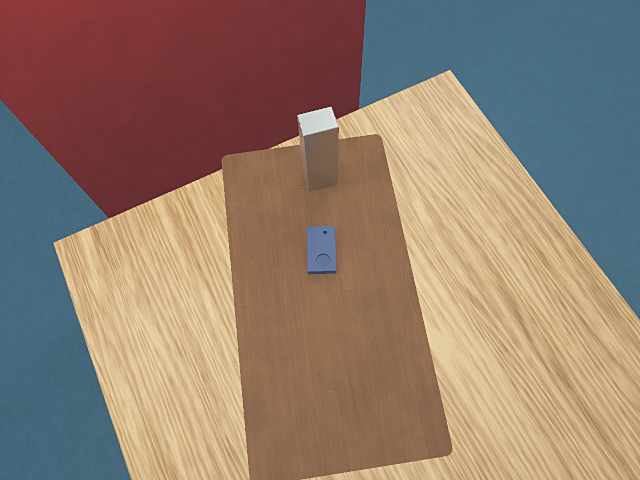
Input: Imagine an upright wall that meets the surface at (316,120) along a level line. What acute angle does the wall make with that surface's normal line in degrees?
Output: 0
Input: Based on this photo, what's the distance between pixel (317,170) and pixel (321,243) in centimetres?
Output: 10.7
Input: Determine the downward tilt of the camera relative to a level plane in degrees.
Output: 67
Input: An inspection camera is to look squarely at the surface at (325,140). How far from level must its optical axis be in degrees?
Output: 0
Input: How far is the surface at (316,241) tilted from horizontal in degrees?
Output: 0
